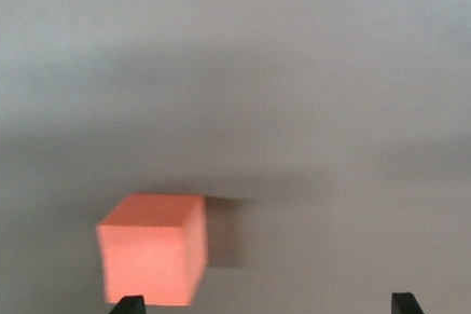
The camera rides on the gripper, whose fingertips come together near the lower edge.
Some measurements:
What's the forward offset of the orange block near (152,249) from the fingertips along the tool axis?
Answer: 10.9 cm
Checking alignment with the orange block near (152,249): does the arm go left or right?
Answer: left
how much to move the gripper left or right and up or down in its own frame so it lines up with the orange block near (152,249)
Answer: left: 8.3 cm, then down: 2.0 cm
